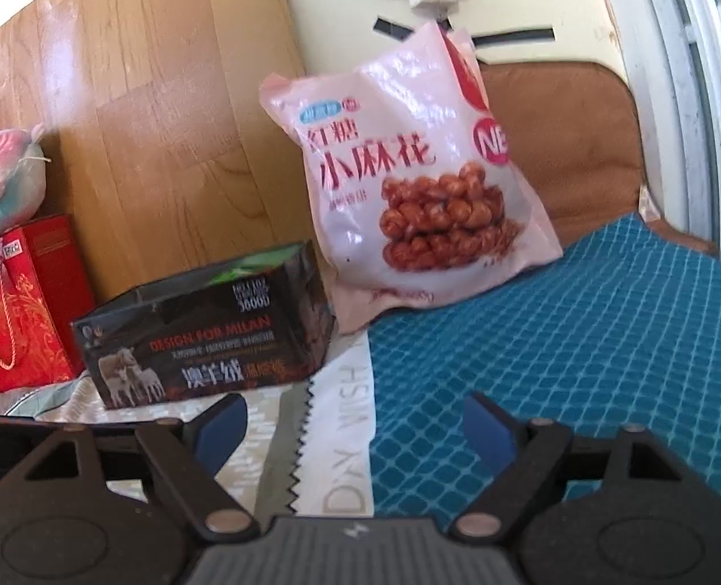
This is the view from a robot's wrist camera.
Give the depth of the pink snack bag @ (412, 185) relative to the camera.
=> 0.315 metres
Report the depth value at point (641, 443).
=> 0.072 metres
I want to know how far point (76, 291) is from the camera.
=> 0.445 metres
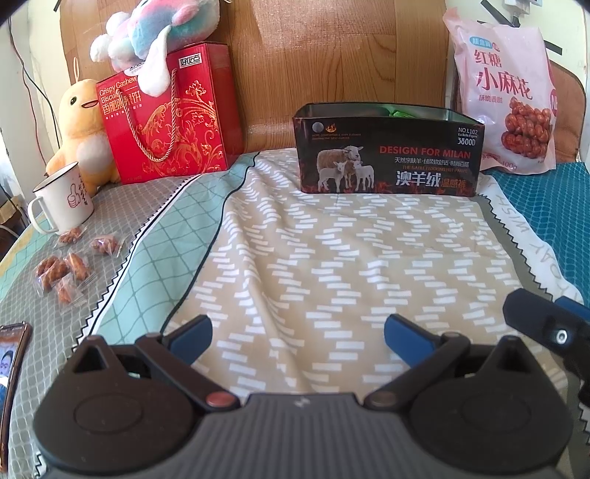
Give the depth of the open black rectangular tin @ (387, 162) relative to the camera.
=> 0.251 metres
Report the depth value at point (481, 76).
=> 0.234 metres
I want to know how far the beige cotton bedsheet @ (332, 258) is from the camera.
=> 0.202 metres
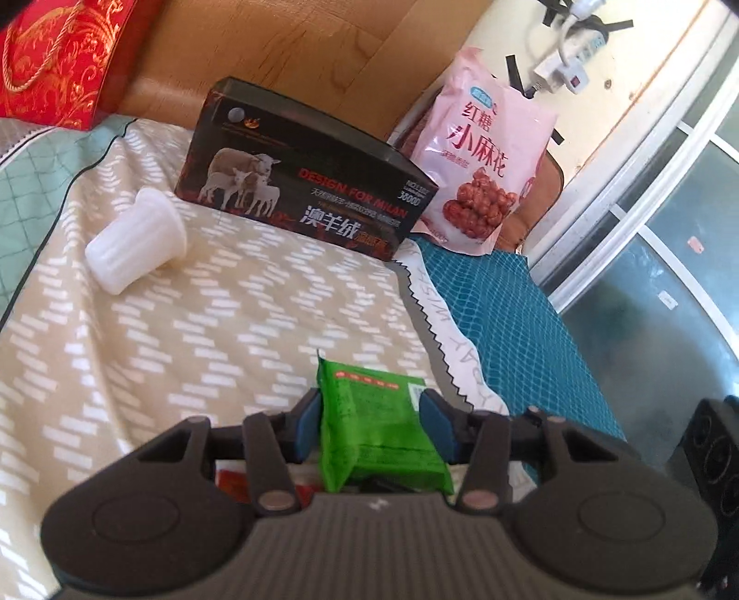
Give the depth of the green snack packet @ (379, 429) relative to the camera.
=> 0.138 metres
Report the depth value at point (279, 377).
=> 0.157 metres
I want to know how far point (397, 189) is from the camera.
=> 0.260 metres
